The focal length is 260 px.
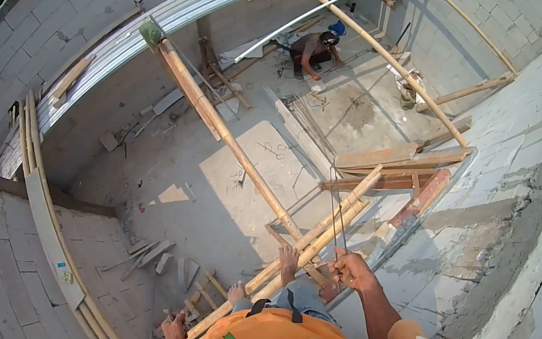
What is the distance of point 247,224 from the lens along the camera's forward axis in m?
3.02

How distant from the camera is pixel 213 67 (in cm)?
348.3

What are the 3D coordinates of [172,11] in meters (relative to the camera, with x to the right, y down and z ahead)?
(-0.911, -1.376, 1.813)

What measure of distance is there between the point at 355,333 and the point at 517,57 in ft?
12.66

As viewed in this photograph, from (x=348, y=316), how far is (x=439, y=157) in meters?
1.34

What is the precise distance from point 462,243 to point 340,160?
2703 mm

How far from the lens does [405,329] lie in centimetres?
31.2

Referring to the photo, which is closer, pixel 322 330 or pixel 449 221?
pixel 322 330

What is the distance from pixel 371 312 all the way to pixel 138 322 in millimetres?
2426

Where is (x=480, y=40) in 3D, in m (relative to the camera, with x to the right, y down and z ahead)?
(2.772, -1.876, 2.299)

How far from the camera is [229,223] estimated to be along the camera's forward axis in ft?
9.82

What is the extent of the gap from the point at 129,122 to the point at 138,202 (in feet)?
3.95

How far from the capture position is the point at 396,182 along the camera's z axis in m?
1.52

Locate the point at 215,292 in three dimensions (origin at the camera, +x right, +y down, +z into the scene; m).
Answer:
(-0.721, 1.486, 2.831)

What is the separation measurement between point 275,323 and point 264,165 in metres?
3.05

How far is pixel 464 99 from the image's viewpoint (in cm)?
315.0

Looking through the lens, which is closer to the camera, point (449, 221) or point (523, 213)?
point (523, 213)

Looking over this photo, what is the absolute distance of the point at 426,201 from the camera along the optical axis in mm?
1099

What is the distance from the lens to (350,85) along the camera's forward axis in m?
3.59

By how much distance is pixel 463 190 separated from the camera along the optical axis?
0.95 metres
